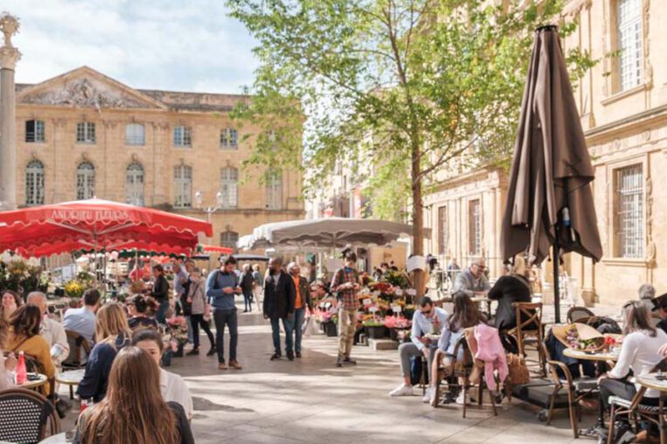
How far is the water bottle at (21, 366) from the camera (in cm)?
636.3
